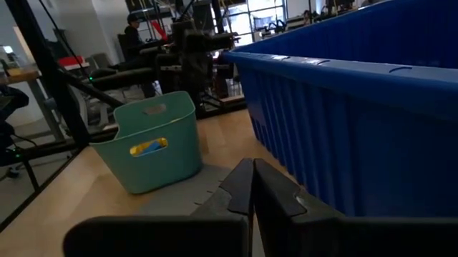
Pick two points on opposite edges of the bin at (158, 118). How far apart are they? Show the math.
Actual span ≈ 16.0 cm
Opposite edges: (103, 159), (196, 128)
Span in pixels = √((196 − 103)² + (159 − 128)²) = 98 px
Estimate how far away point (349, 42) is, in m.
0.56
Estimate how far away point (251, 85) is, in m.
0.40
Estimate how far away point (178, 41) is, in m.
0.58
